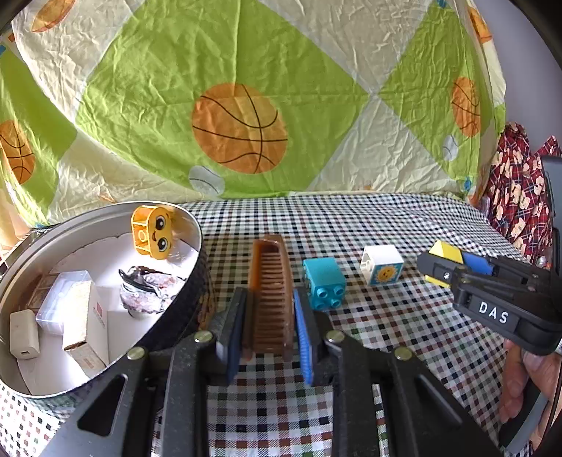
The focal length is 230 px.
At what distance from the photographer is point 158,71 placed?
0.24 meters

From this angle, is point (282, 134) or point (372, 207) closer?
point (282, 134)

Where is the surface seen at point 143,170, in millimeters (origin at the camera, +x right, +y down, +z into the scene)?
(-245, -107, 342)

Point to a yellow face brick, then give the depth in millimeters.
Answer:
[151, 231], 217 millimeters

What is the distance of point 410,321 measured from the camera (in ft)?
0.59

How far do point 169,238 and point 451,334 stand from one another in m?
0.33

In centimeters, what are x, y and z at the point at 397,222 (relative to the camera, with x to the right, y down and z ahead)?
(20.4, -1.1, 35.6)

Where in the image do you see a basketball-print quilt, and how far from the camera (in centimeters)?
(239, 96), 30.1 centimeters

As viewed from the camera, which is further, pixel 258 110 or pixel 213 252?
pixel 258 110

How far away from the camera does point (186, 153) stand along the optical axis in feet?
1.11

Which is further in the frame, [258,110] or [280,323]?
[258,110]

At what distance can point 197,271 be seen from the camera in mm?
145

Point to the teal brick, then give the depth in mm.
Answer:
(323, 284), 187 mm

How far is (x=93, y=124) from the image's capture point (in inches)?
10.07

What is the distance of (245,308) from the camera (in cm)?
10.7

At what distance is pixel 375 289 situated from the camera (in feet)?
0.73

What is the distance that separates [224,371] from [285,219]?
0.958 feet

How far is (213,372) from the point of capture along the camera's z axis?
0.06 meters

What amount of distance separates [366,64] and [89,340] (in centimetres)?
51.0

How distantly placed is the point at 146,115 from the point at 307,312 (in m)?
0.36

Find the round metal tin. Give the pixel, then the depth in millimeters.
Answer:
[188, 291], 129 millimeters

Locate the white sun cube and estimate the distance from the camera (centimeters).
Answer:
(382, 263), 21.3 centimeters

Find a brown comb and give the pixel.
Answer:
(271,291)
